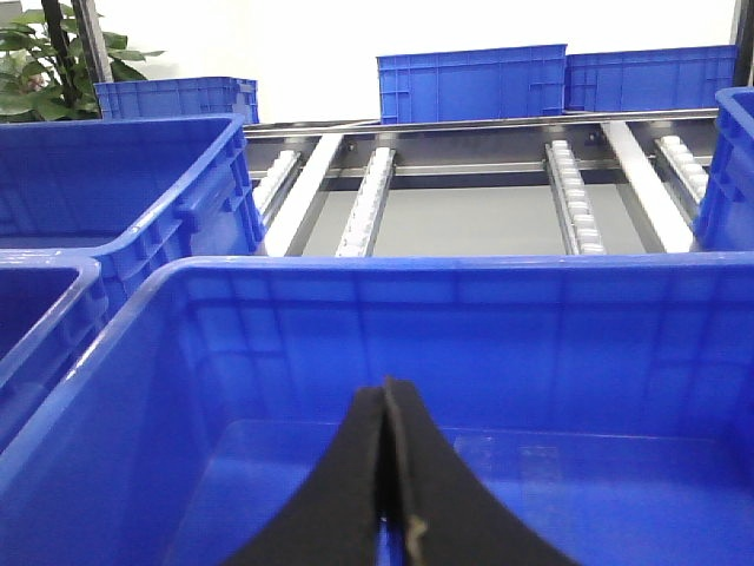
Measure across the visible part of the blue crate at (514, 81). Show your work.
Actual size ≈ 37.9 cm
Edges: (381, 90), (563, 79)
Size in pixels = √((563 - 381)² + (90 - 79)²) = 182 px
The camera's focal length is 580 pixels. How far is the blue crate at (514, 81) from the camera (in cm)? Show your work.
Depth = focal length · actual size / size in pixels = 580 · 37.9 / 182 = 120.8 cm
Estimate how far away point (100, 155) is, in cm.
71.9
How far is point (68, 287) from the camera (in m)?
0.427
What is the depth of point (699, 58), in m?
1.385
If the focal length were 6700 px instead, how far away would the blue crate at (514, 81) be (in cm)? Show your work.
Depth = focal length · actual size / size in pixels = 6700 · 37.9 / 182 = 1395.2 cm
